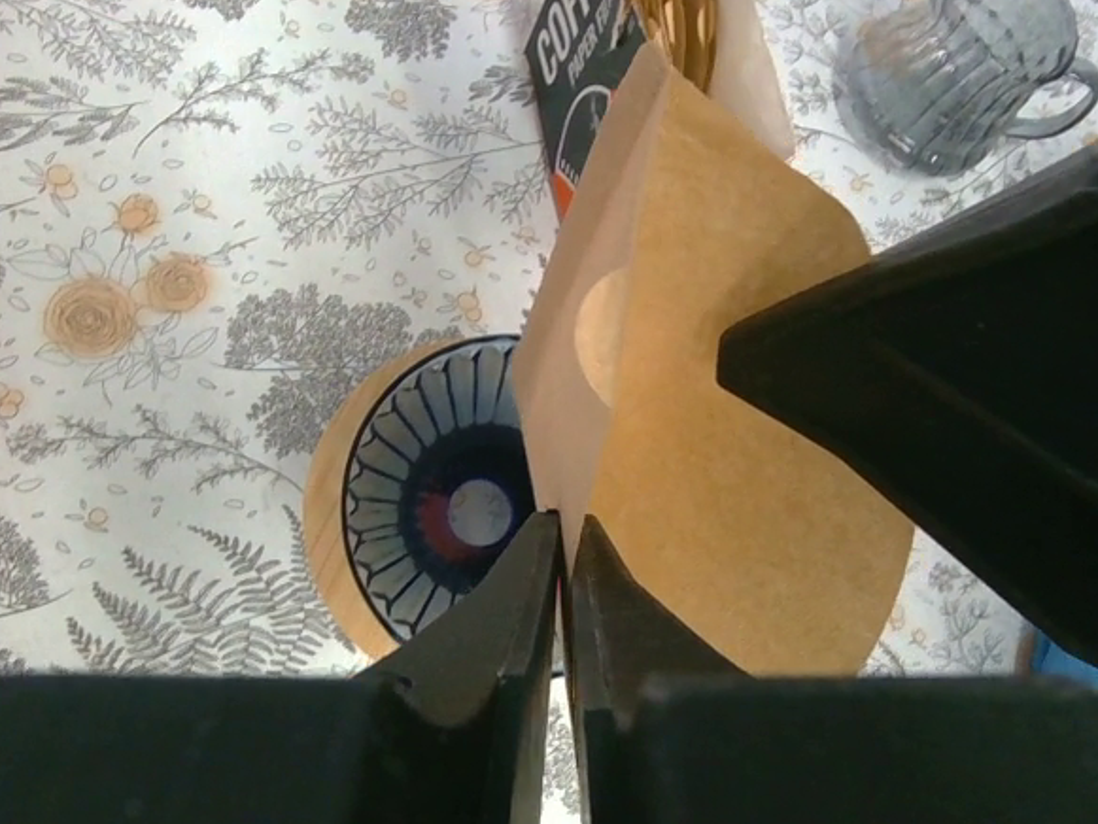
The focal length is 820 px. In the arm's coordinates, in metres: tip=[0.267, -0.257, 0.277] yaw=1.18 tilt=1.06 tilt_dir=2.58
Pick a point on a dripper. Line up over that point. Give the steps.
Dripper: at (431, 511)
Going straight down, the gripper lands at: (454, 544)
Error right in the picture ≈ -0.009 m
Error up in the picture ≈ 0.010 m
Picture right, in the arm's axes = (cos(yaw), sin(yaw)) = (cos(1.18), sin(1.18)) = (0.381, 0.925)
Picture up, in the arm's axes = (-sin(yaw), cos(yaw)) = (-0.925, 0.381)
Move = error right × picture right + error up × picture up = -0.009 × (0.381, 0.925) + 0.010 × (-0.925, 0.381) = (-0.013, -0.005) m
Goal = tip + move = (0.267, -0.257) + (-0.013, -0.005) = (0.254, -0.262) m
Length of the move = √((-0.013)² + (-0.005)²) = 0.014 m
Lined up already (within 0.02 m)? 0.014 < 0.02, so yes
